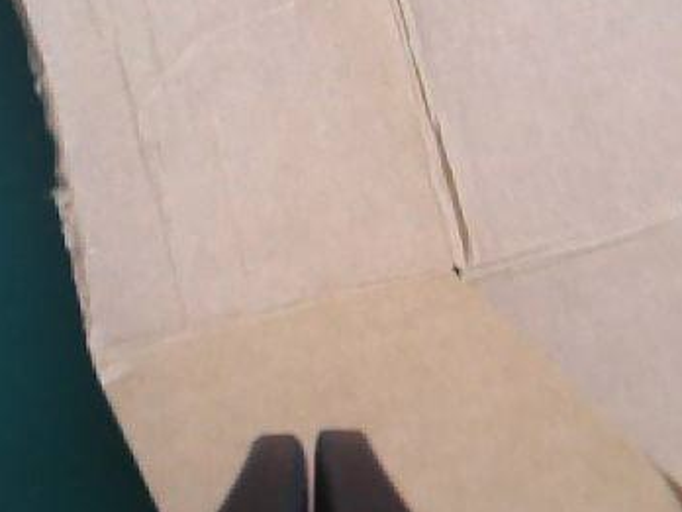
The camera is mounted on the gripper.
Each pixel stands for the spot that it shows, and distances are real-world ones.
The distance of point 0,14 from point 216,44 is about 62 mm.
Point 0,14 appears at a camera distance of 258 mm.
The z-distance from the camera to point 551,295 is 248 mm.
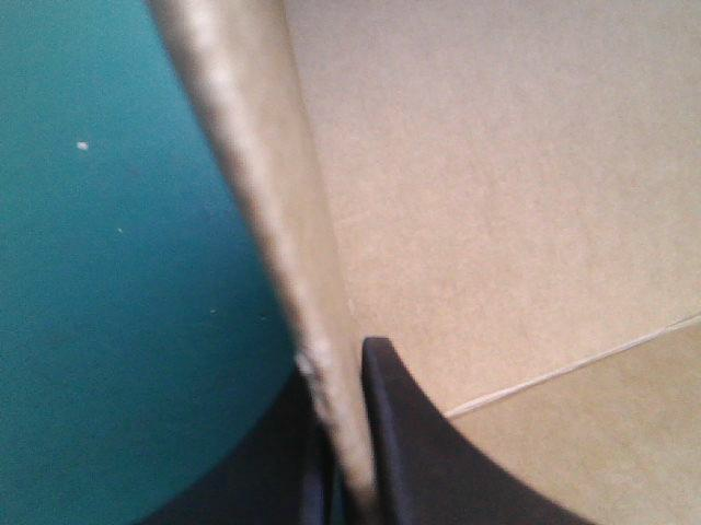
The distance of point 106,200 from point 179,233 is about 31 mm.
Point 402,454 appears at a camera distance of 73 mm.
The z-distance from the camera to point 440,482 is 66 mm.
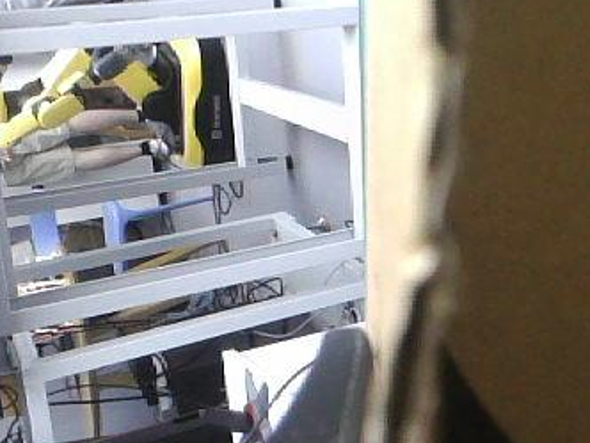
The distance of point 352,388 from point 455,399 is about 11 mm.
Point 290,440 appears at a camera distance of 89 mm.
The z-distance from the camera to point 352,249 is 2019 mm.
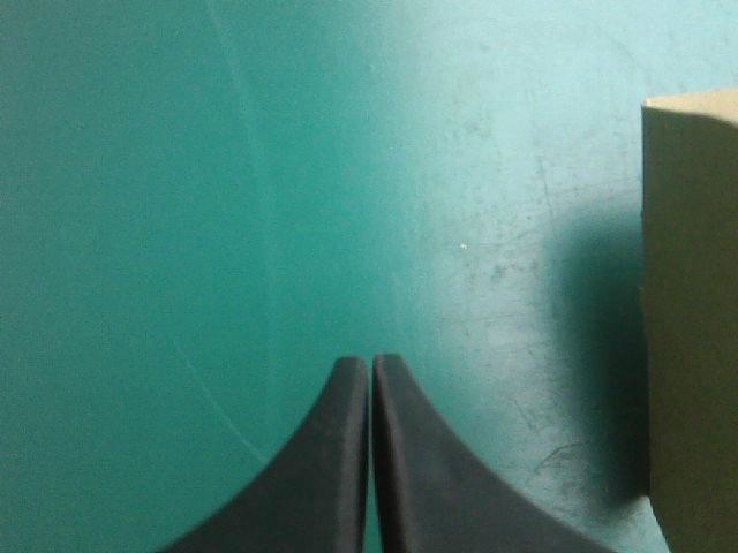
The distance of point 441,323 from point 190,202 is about 155 mm.
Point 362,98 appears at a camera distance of 322 mm.
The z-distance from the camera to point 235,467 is 291 mm.
